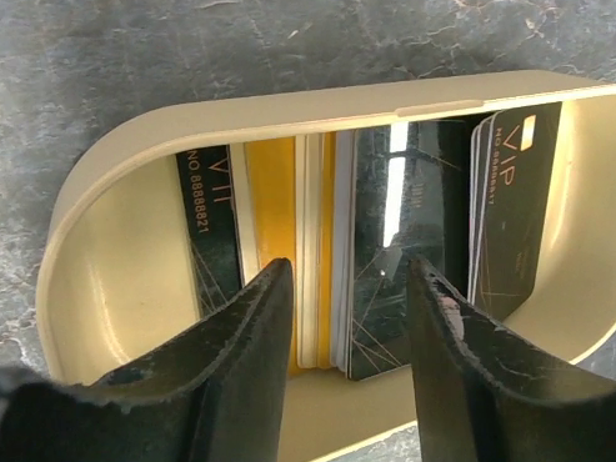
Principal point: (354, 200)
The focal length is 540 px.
Q1. Tell me the x, y and z of the dark card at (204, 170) as seen from the camera, in centimeters, with x right, y up, z forward.
A1. (-4.1, 0.8, 14.8)

